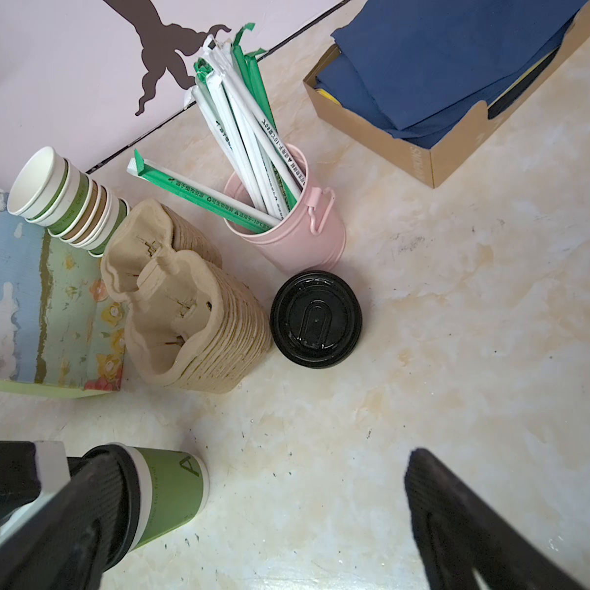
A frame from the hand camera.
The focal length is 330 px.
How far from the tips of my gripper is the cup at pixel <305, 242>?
0.244 meters
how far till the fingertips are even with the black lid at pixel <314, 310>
0.230 meters
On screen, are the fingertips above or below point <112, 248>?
Below
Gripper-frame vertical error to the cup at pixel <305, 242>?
Down by 0.026 meters
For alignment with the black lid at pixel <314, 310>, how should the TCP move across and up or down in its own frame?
Right by 0.060 meters, down by 0.093 meters
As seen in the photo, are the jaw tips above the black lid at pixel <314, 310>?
No
